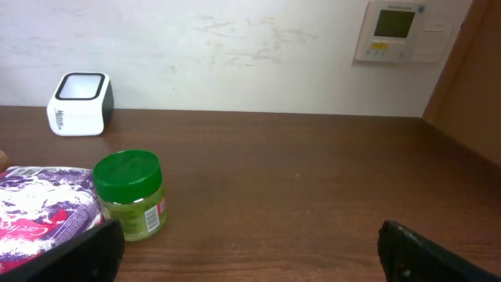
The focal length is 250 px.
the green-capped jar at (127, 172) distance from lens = 10 inches
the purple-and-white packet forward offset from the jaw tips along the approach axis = 5 inches
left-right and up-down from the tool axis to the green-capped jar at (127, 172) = left 5 inches, down 3 inches
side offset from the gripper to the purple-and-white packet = left 8 inches
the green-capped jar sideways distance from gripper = left 5 inches
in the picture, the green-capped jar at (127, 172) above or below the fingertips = above
